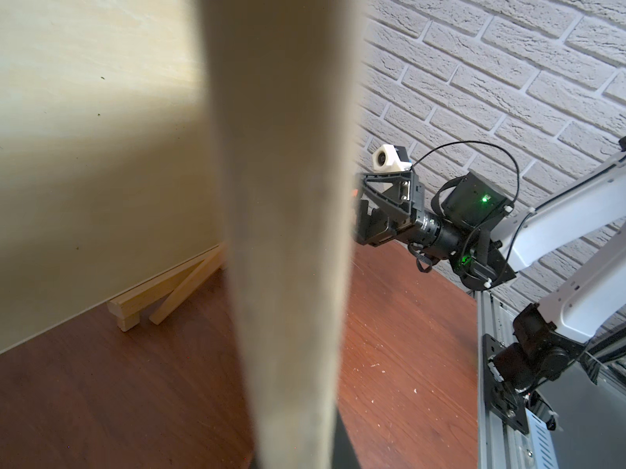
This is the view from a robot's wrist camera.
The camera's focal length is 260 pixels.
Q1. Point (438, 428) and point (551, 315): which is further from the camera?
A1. Of the pair point (438, 428) and point (551, 315), the one farther out is point (551, 315).

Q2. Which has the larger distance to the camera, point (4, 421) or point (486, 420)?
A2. Looking at point (4, 421) and point (486, 420), the one further back is point (486, 420).

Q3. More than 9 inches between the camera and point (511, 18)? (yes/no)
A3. Yes

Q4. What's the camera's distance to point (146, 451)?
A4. The z-distance from the camera to point (146, 451) is 8.9 inches.

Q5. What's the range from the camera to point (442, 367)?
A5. Point (442, 367) has a depth from the camera of 17.9 inches.

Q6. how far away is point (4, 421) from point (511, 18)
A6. The 3D distance between point (511, 18) and point (4, 421) comes to 37.1 inches.

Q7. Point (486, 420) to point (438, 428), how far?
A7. The Euclidean distance from point (486, 420) to point (438, 428) measures 4.2 inches.

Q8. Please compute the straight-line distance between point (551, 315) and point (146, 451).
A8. The vector from point (551, 315) to point (146, 451) has a length of 22.3 inches.

